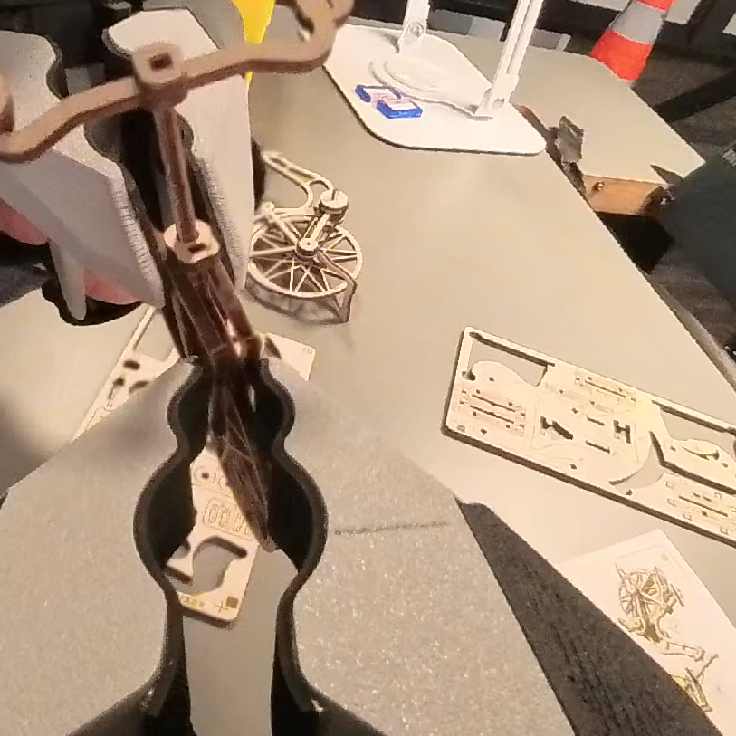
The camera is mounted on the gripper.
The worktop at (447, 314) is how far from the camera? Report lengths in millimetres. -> Approximately 458 millimetres.
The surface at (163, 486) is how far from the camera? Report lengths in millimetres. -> Approximately 96 millimetres.
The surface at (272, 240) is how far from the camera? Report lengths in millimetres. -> Approximately 433 millimetres.
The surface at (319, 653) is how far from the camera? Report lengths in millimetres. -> Approximately 73 millimetres.
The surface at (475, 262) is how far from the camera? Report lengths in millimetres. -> Approximately 511 millimetres.
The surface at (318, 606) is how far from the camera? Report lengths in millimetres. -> Approximately 79 millimetres.
